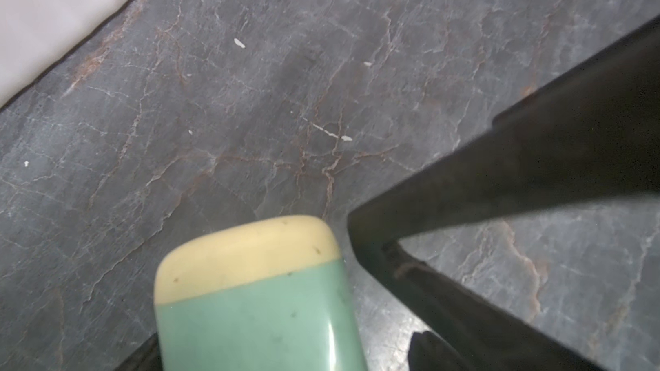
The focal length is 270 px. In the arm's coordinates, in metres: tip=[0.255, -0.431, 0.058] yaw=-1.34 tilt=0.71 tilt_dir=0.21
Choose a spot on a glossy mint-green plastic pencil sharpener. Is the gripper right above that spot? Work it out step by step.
Glossy mint-green plastic pencil sharpener: pixel (257, 323)
Spot straight below the gripper: (289, 342)
Gap right in the image ≈ -0.009 m
Gap up in the image ≈ 0.011 m
Image right, in the arm's axes = (cos(yaw), sin(yaw)) = (cos(-1.34), sin(-1.34)) = (0.229, -0.973)
Image up, in the arm's axes = (-sin(yaw), cos(yaw)) = (0.973, 0.229)
Move = gap right × image right + gap up × image up = -0.009 × (0.229, -0.973) + 0.011 × (0.973, 0.229) = (0.009, 0.011) m
Target = tip + move = (0.255, -0.431) + (0.009, 0.011) = (0.264, -0.420) m
Length of the move = √(0.009² + 0.011²) = 0.014 m
Lined up (within 0.02 m)? 0.014 < 0.02, so yes
